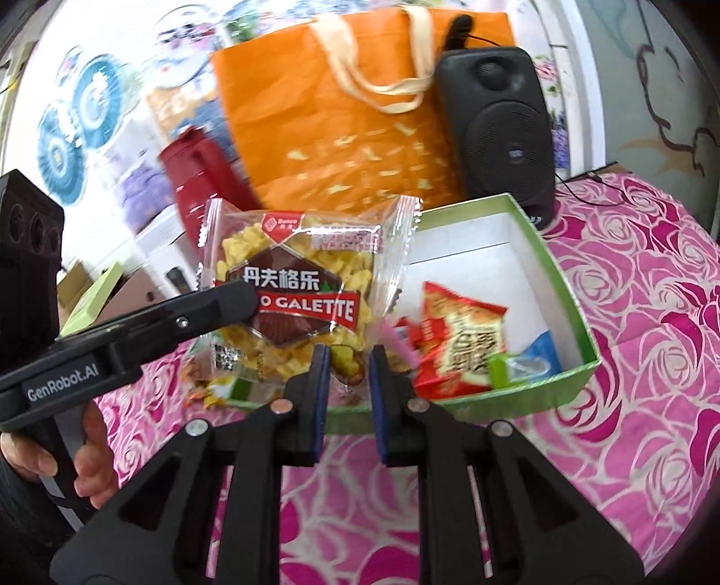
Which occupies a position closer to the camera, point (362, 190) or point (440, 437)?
point (440, 437)

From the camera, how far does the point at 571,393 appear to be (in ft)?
0.439

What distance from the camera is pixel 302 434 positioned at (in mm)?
68

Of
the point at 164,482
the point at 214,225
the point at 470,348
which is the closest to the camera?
the point at 164,482

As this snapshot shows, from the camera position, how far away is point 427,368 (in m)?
0.185

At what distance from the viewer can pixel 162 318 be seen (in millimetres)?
84

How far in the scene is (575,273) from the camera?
221 millimetres

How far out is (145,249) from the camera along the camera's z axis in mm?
507

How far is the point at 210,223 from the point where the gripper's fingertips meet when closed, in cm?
10.4

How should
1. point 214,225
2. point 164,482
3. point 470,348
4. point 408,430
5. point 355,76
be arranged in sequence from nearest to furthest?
point 164,482, point 408,430, point 214,225, point 470,348, point 355,76

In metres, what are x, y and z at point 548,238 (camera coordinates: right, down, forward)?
(0.244, -0.054, 0.270)

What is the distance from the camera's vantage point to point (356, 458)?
0.192 m

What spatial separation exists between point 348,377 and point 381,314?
0.031 metres

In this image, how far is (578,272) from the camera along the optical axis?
0.719 feet

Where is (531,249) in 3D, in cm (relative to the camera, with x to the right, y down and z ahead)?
(17.3, -3.2, 21.8)

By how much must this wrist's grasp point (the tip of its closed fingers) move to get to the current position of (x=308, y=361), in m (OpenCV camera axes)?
(-0.019, 0.000, -0.006)

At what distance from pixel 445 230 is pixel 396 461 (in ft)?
0.897

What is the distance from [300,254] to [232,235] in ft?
0.138

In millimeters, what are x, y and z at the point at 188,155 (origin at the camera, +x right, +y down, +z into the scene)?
(-223, -180, 311)

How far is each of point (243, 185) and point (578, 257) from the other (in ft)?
1.440

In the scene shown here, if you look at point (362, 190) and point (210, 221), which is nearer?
point (210, 221)

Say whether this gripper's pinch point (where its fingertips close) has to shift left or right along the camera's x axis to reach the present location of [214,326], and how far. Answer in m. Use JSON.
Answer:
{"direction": "left", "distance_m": 0.054}

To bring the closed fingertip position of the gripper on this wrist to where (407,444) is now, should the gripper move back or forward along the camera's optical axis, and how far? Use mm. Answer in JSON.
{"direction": "back", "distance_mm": 64}

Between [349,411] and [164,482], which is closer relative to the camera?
[164,482]

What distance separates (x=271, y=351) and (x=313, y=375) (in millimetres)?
43

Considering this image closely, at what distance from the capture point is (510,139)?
8.74 inches

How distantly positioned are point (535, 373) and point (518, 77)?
0.279 metres
